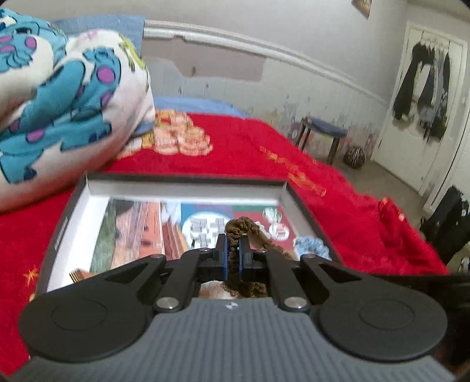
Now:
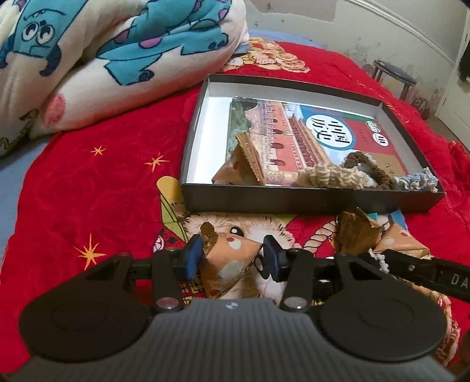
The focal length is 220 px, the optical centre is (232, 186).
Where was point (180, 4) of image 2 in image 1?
[64, 89]
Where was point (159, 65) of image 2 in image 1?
[40, 162]
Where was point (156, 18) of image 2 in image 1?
[41, 107]
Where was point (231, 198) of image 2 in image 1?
hidden
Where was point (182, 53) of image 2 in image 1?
[62, 149]
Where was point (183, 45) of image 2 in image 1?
[63, 140]
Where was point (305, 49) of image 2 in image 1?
[217, 120]
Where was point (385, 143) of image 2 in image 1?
[285, 235]
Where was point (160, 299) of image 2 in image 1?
on the gripper
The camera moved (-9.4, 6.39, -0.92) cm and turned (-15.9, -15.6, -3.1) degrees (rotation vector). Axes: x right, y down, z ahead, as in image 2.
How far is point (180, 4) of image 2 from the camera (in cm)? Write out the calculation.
Match in image 1: (64, 89)
Lens distortion: too large to triangulate
Depth by eye ~ 24.5 cm
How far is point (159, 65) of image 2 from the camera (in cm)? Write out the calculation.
Match in image 1: (40, 162)
Lens distortion: too large to triangulate
Depth by eye ~ 27.4 cm
